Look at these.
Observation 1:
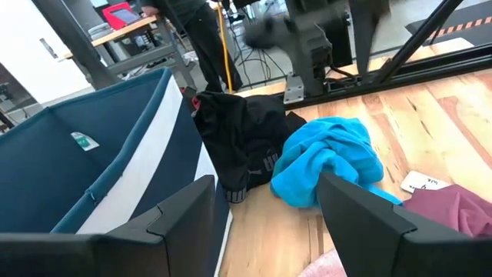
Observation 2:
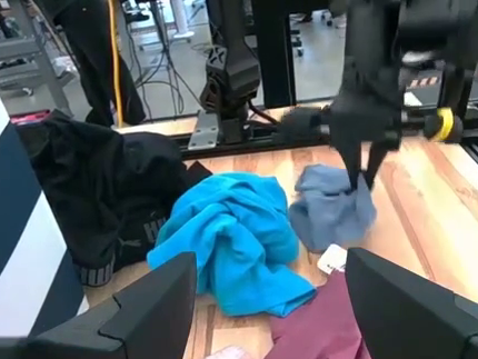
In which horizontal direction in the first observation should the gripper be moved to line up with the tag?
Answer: left
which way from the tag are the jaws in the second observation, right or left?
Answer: left
